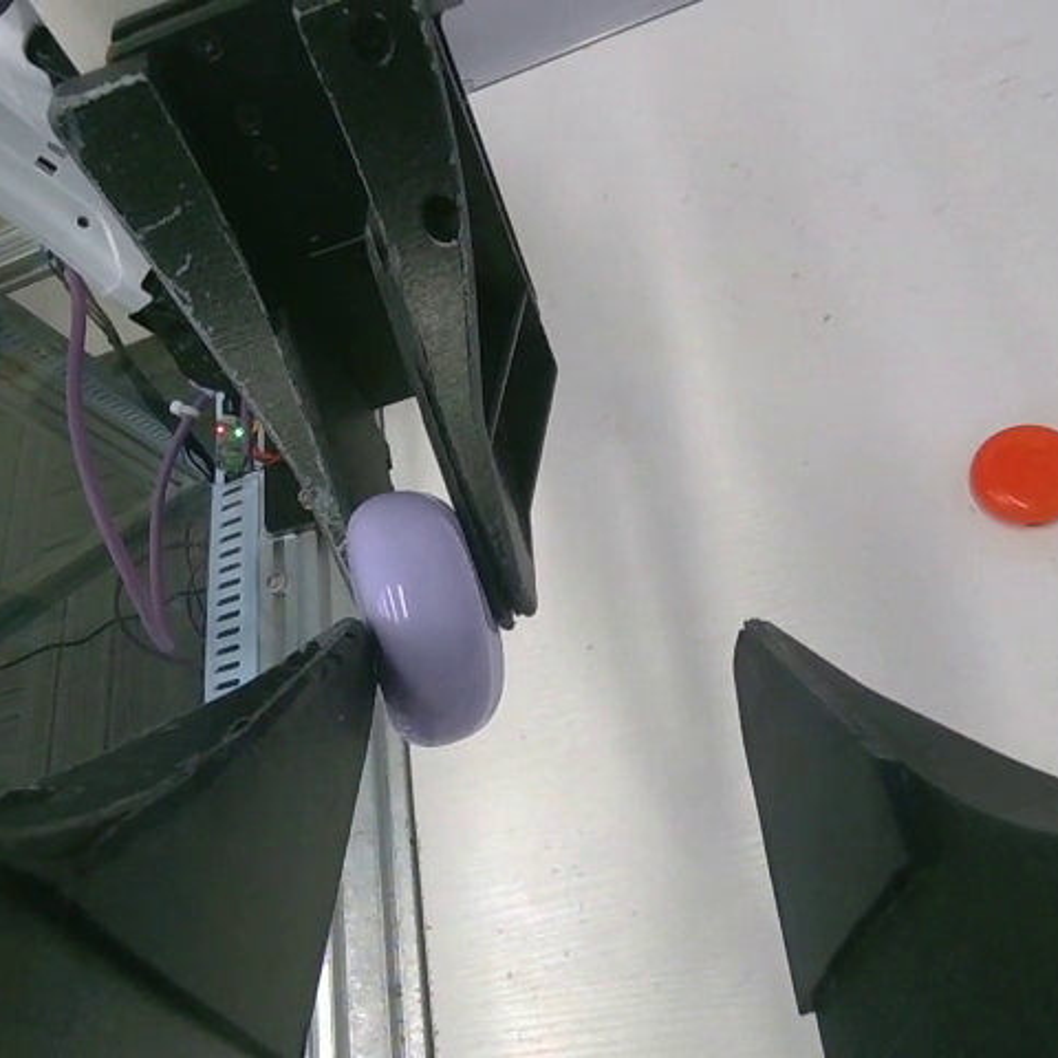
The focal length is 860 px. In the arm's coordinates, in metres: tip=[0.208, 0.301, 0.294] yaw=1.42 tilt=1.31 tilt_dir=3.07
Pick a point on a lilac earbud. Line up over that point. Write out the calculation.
Lilac earbud: at (422, 600)
Spot straight below the gripper: (741, 809)
Offset right in the image ≈ -0.021 m
Offset up in the image ≈ 0.005 m
Image right, in the arm's axes = (cos(yaw), sin(yaw)) = (cos(1.42), sin(1.42)) = (0.150, 0.989)
Image up, in the arm's axes = (-sin(yaw), cos(yaw)) = (-0.989, 0.150)
Move = offset right × image right + offset up × image up = -0.021 × (0.150, 0.989) + 0.005 × (-0.989, 0.150) = (-0.008, -0.020) m
New position = tip + move = (0.208, 0.301) + (-0.008, -0.020) = (0.200, 0.281) m
Length of the move = √((-0.008)² + (-0.020)²) = 0.022 m
Already lined up (within 0.02 m)? 0.022 ≥ 0.02, so no
